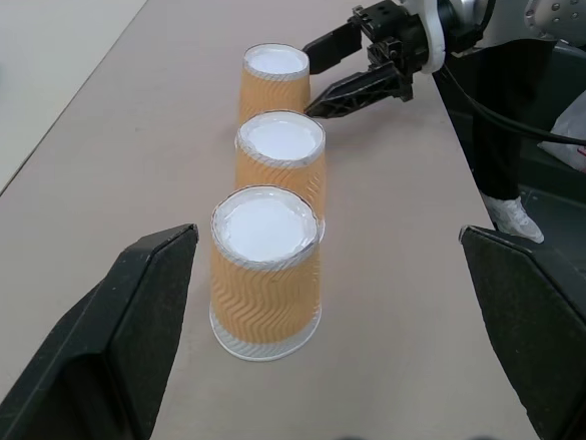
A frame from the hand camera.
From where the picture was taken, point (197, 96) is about 40.2 cm away.
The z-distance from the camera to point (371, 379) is 22.1 cm.
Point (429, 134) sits 38.0 cm from the camera.
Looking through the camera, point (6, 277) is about 25.2 cm away.
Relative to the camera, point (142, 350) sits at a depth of 6.9 cm.
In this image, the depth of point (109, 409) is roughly 6.4 cm.
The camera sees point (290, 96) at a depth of 30.0 cm.
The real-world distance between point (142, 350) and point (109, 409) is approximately 1.0 cm.
